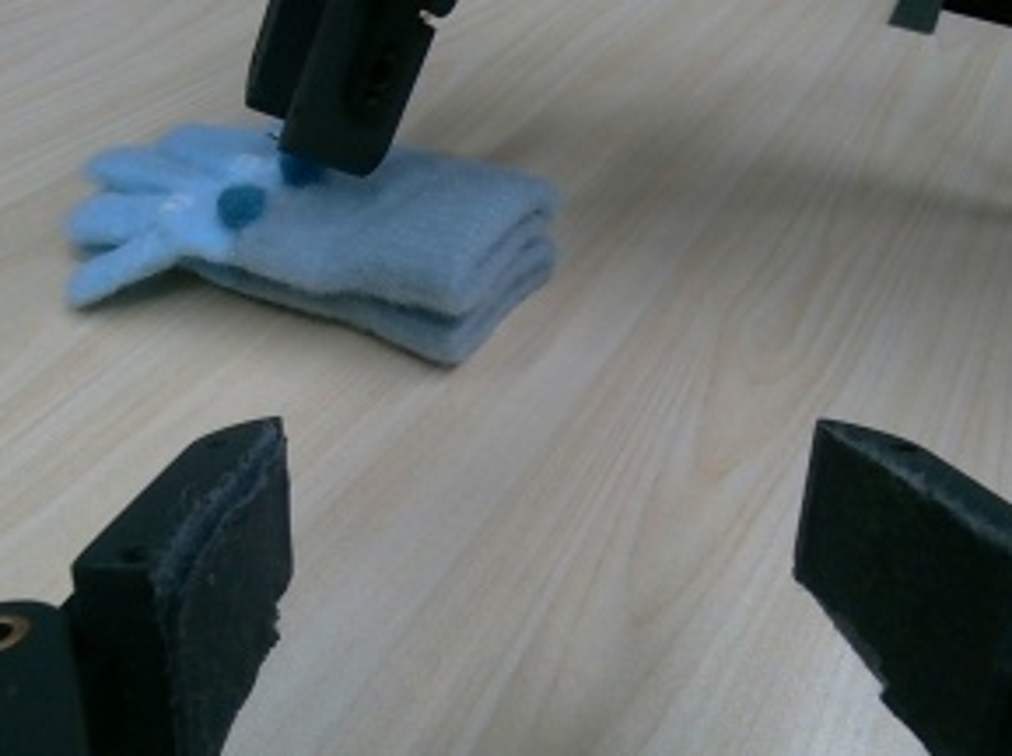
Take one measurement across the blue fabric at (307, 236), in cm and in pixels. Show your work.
Physical span ~ 13.2 cm
Opposite edges: (87, 203), (547, 274)
Span in the image = sqrt((547 - 87)**2 + (274 - 203)**2) = 465 px
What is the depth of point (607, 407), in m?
0.191
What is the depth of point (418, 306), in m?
0.188
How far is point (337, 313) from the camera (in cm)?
19.8
